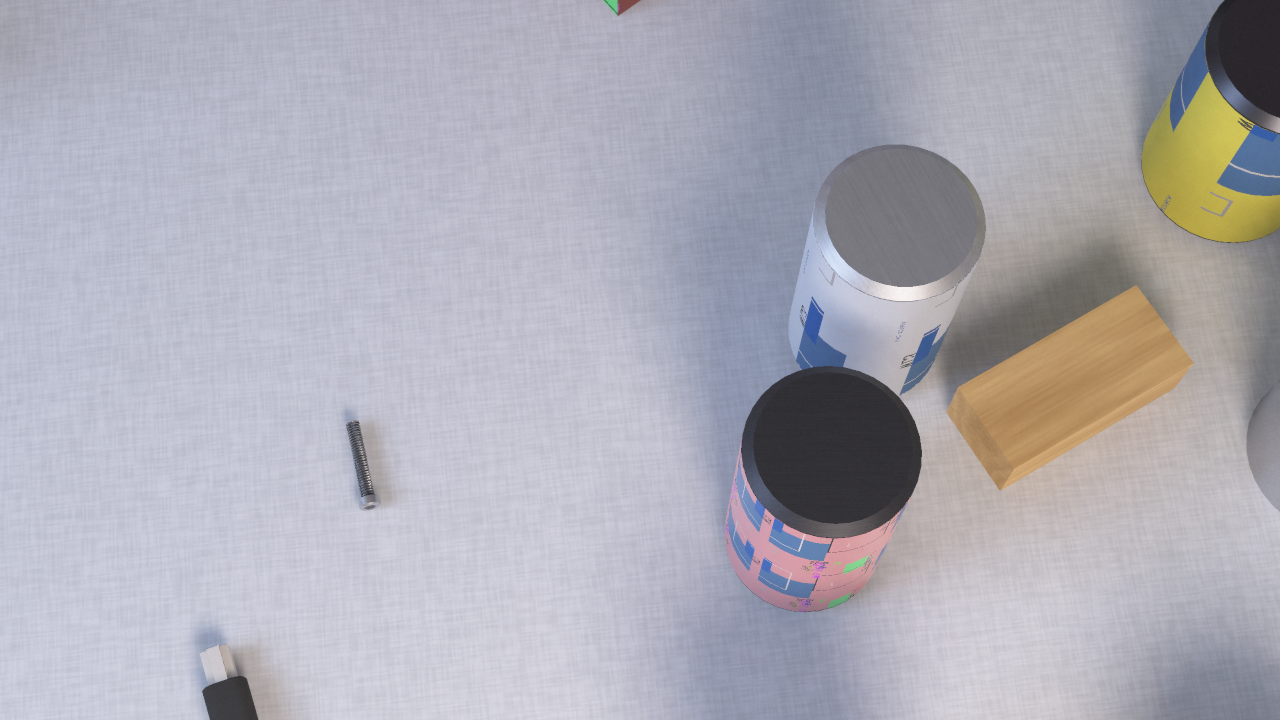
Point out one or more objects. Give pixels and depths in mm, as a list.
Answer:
- bolt (362,468): 821 mm
- can (885,264): 732 mm

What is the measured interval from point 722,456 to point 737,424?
0.63 inches

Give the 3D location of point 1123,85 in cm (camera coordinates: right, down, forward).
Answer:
(22.4, -12.7, 89.9)

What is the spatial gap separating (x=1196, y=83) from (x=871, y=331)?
6.89 inches

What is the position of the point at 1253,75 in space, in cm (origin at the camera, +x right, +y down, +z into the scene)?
(24.5, -11.4, 77.7)

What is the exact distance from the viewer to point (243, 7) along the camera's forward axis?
90.8cm

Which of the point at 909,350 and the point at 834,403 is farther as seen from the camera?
the point at 909,350

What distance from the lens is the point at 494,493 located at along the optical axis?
825mm

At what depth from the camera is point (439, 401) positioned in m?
0.840

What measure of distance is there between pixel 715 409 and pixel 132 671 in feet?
0.874

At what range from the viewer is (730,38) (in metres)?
0.905

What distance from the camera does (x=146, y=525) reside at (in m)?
0.818

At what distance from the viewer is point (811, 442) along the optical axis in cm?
70.7

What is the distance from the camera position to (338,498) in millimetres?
824

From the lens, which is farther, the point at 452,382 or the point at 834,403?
the point at 452,382

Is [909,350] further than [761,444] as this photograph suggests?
Yes

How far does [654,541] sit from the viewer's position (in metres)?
0.819

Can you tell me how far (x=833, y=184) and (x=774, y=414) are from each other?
97 millimetres
